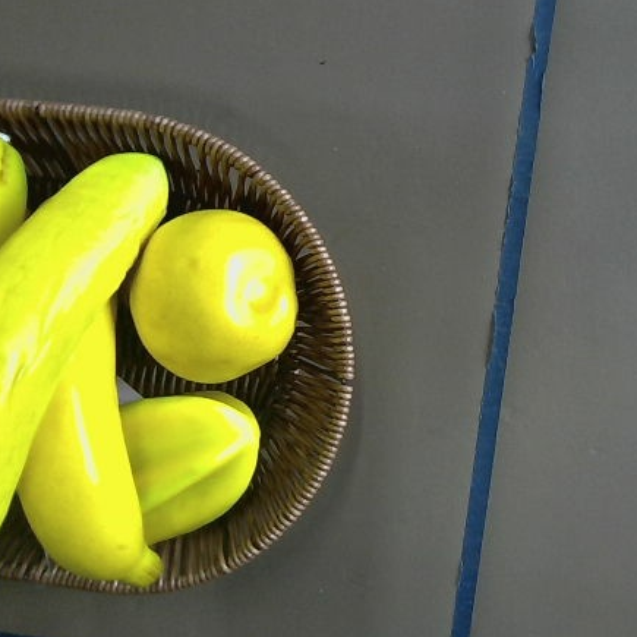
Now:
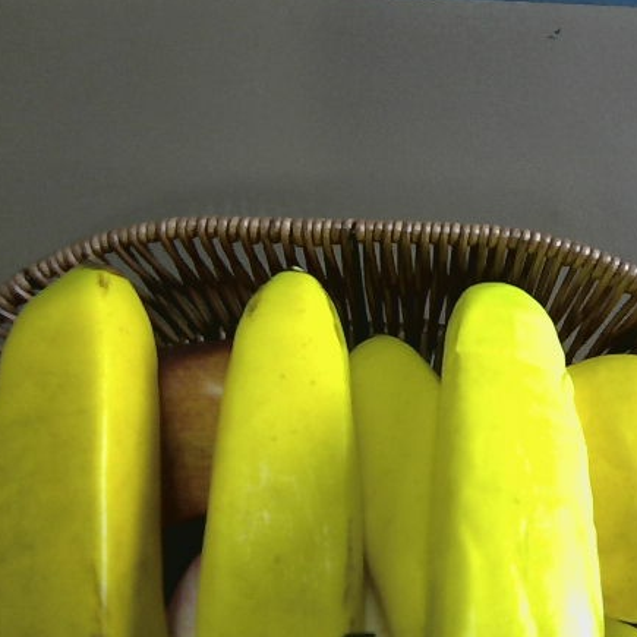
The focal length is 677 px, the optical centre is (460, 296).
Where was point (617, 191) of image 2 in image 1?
[276, 94]
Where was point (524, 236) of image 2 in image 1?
[155, 120]
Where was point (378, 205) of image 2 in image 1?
[101, 94]
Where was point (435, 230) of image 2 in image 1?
[93, 112]
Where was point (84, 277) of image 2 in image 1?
out of view
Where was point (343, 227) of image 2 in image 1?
[31, 106]
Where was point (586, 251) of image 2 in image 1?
[199, 133]
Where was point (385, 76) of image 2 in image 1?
out of view
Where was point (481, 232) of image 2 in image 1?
[126, 115]
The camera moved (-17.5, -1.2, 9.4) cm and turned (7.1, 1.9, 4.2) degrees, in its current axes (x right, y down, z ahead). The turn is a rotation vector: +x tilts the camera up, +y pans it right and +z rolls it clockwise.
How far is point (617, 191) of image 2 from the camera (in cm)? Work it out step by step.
Same point in image 1: (276, 94)
Lens distortion: small
Without the rotation = (276, 94) rotated by (-7.1, -1.9, -4.2) degrees = (246, 195)
Parallax in x = 246 - 617 = -371 px
Pixels from centre = 246 - 460 = -214 px
Depth = (focal length · move right - pixels from centre · move ahead) / parallax = (677 · (-17.5) - (-214) · 9.4) / (-371) = (-11847.5 - (-2011.6)) / (-371) = -9835.9 / (-371) = 26.5 cm
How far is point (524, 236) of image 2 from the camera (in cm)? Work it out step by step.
Same point in image 1: (155, 120)
Lens distortion: small
Without the rotation = (155, 120) rotated by (-7.1, -1.9, -4.2) degrees = (126, 228)
Parallax in x = 126 - 524 = -398 px
Pixels from centre = 126 - 460 = -334 px
Depth = (focal length · move right - pixels from centre · move ahead) / parallax = (677 · (-17.5) - (-334) · 9.4) / (-398) = (-11847.5 - (-3139.6)) / (-398) = -8707.9 / (-398) = 21.9 cm
